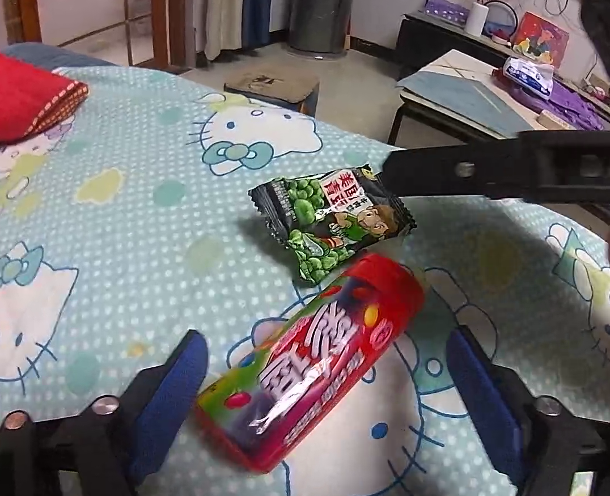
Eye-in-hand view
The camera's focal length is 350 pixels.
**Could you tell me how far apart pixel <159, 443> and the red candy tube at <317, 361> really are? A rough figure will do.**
about 0.05 meters

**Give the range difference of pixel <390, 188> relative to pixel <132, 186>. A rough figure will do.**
about -0.05 meters

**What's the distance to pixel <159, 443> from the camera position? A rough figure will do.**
about 0.08 meters

